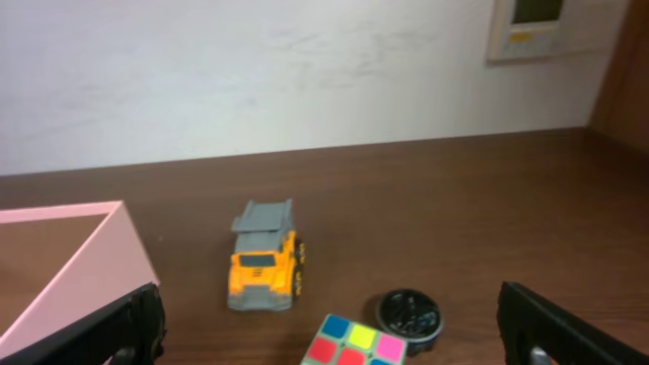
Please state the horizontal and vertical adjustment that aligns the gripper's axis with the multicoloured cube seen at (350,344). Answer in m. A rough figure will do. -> 0.02 to the right, 0.11 down
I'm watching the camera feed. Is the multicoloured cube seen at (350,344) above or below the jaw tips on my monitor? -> below
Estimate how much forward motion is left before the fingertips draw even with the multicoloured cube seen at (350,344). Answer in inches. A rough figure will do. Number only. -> 3
